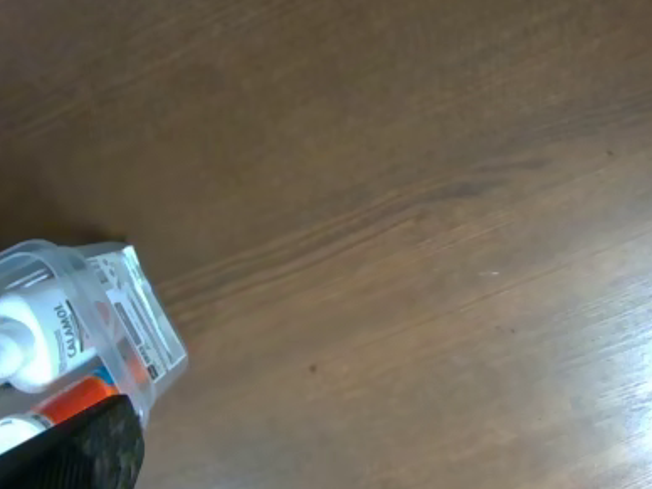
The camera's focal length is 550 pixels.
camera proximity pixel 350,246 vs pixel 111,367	pixel 111,367
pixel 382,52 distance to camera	0.382m
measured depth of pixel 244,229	0.417m
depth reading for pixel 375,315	0.410m
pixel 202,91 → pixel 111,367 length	0.198m
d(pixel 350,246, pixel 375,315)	0.055m
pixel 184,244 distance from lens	0.426m
